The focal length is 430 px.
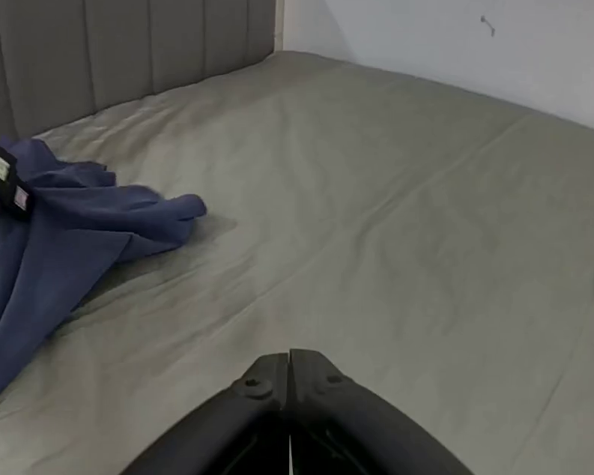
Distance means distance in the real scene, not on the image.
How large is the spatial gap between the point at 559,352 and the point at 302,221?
0.309m

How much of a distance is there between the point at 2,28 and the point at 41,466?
61.8cm

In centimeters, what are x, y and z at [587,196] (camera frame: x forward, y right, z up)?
(57.0, 45.8, 4.9)

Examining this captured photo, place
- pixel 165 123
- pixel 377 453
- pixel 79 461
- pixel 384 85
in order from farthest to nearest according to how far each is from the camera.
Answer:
pixel 384 85 → pixel 165 123 → pixel 79 461 → pixel 377 453

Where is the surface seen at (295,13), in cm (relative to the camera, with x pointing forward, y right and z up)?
(111.3, -0.4, 64.3)

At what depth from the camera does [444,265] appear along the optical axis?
44.1 cm

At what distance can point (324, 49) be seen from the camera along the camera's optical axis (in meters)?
1.129

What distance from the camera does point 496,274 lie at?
0.429 m

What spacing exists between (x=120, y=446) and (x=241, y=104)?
0.647 metres

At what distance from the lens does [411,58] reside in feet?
3.319

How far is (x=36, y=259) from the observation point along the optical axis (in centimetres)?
35.4

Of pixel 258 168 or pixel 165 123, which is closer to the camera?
pixel 258 168

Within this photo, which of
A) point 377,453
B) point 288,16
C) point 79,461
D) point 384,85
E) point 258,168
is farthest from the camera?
point 288,16

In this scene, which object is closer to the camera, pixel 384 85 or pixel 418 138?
pixel 418 138

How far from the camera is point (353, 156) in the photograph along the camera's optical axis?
0.625 metres

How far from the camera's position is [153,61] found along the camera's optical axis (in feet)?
2.599

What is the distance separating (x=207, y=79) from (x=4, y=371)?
777 millimetres

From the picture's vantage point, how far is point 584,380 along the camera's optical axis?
12.56 inches

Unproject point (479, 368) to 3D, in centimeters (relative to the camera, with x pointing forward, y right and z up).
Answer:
(33.8, 15.5, -11.6)

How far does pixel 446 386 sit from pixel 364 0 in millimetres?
1000

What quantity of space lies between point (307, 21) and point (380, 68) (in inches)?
10.18

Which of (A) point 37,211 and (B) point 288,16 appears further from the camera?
(B) point 288,16

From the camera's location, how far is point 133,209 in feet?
1.382
